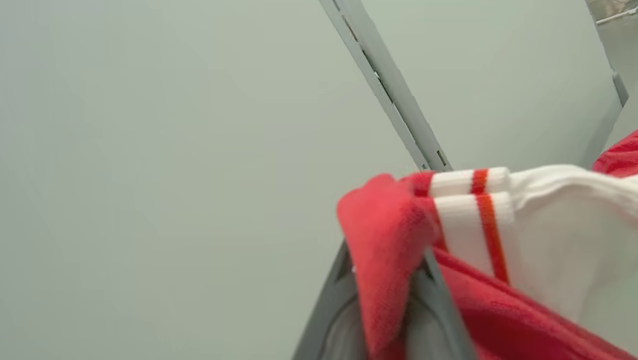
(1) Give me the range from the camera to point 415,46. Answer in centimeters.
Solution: roughly 80 centimeters
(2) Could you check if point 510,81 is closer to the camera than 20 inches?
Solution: no
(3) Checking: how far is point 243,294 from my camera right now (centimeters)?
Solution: roughly 55 centimeters
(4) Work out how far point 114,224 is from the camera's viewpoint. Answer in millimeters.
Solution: roughly 477 millimeters
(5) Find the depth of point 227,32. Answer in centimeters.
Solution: roughly 58 centimeters
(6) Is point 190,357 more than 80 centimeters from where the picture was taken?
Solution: no
